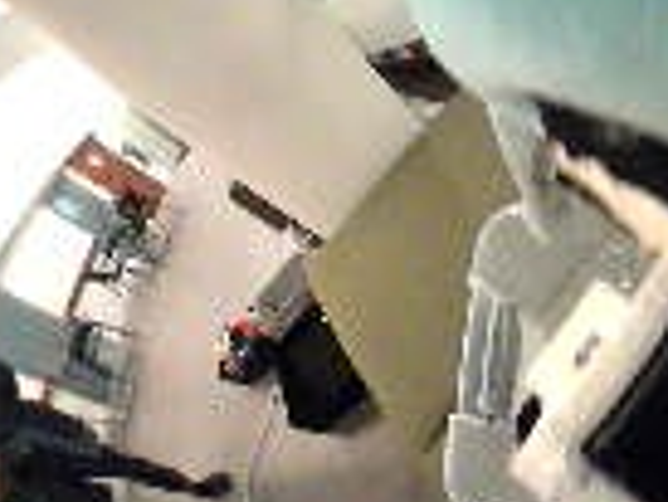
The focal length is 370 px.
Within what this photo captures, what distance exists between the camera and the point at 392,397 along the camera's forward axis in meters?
0.586

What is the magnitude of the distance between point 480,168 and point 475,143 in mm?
81

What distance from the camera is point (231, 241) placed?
333.5 centimetres

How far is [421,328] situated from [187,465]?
2.214m

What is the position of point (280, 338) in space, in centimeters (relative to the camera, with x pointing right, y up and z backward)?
(-23.4, -35.7, -156.2)

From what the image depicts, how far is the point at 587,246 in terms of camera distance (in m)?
0.341

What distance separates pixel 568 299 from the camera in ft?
1.336

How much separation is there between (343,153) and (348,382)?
0.730 metres

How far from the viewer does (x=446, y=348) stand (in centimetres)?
54.5

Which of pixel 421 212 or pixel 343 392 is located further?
pixel 343 392

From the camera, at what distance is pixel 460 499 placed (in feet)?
0.794

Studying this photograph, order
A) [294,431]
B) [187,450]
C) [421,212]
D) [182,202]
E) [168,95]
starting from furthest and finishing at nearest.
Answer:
[182,202] → [187,450] → [294,431] → [168,95] → [421,212]

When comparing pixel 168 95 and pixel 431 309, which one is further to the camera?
pixel 168 95

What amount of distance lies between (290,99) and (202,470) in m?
1.984

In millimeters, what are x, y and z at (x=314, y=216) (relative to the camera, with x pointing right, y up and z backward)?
(-68, 113, -1271)

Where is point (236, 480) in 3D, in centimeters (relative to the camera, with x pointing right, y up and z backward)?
(-54.7, -106.8, -164.3)

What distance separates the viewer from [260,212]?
2170 millimetres

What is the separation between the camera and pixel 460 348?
524 mm

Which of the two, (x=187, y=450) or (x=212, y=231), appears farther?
(x=212, y=231)

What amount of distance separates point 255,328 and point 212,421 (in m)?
0.775

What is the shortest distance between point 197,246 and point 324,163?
3.332 meters

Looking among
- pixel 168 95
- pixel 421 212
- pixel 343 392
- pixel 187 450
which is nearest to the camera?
pixel 421 212

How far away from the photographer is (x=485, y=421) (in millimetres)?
291
